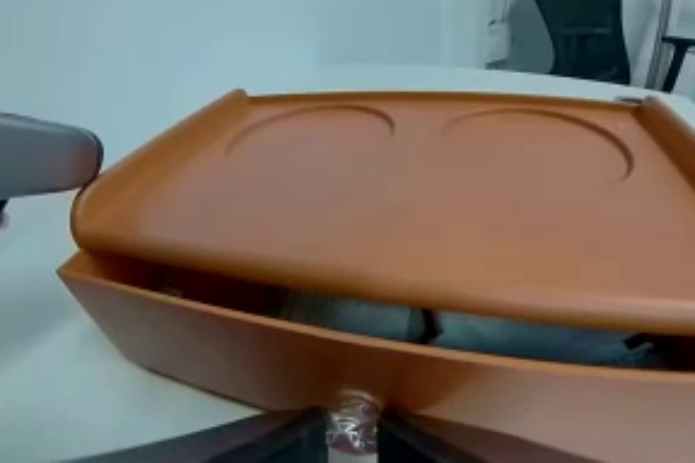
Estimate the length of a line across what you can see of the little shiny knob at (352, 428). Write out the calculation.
True size ≈ 1.6 cm
Edge pixels: (349, 451), (358, 391)
Apparent size = √((358 - 349)² + (451 - 391)²) = 61 px
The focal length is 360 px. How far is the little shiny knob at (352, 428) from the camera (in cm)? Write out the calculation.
Distance = focal length × true size / apparent size = 360 × 1.6 / 61 = 9.4 cm
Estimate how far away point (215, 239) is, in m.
0.11
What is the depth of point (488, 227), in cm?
10.0
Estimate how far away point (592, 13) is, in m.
1.48
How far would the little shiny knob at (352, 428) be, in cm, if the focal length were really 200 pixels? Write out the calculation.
Distance = focal length × true size / apparent size = 200 × 1.6 / 61 = 5.2 cm
